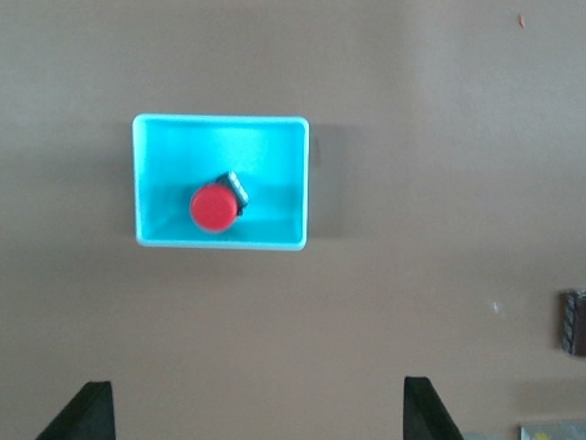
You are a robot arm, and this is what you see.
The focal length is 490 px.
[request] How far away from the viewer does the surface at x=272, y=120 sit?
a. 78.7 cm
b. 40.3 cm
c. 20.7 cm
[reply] b. 40.3 cm
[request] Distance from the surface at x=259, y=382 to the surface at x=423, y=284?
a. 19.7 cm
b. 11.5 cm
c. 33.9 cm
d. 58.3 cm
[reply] a. 19.7 cm
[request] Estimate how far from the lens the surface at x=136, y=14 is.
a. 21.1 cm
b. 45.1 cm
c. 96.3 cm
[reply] b. 45.1 cm
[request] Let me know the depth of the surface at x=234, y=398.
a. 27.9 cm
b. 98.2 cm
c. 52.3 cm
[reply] c. 52.3 cm
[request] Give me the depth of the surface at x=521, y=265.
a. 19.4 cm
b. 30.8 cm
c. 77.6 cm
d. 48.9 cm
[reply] d. 48.9 cm
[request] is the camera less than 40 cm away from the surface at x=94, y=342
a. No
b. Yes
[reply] a. No
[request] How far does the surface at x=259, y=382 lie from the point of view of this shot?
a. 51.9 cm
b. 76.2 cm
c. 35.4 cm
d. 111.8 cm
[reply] a. 51.9 cm
